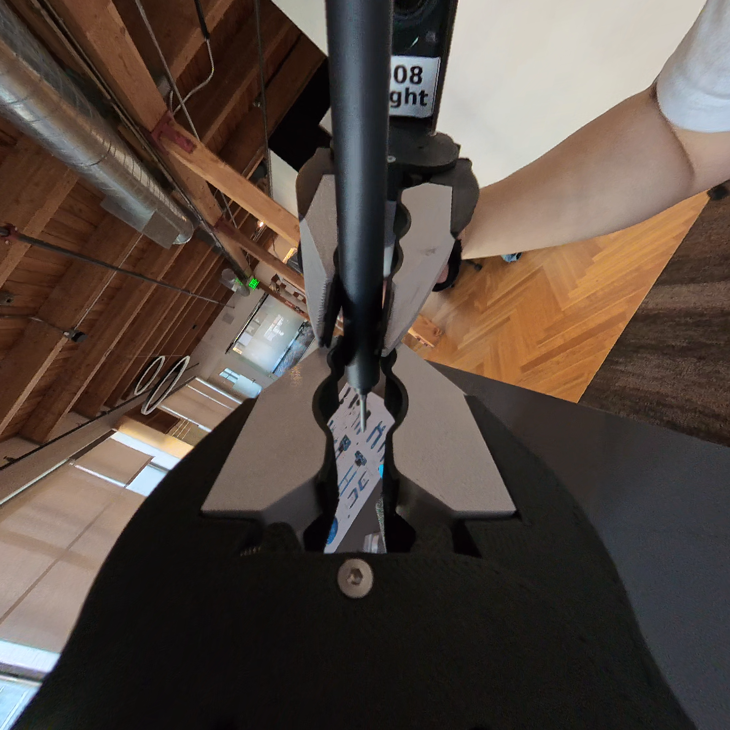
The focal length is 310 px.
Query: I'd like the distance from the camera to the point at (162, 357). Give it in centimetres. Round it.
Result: 426 centimetres
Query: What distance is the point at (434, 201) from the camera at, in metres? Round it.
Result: 0.15 metres
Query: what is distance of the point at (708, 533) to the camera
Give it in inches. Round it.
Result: 6 inches
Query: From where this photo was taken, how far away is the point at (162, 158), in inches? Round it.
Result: 105 inches
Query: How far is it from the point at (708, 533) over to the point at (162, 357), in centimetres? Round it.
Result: 508 centimetres
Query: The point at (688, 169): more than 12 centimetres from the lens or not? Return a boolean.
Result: true
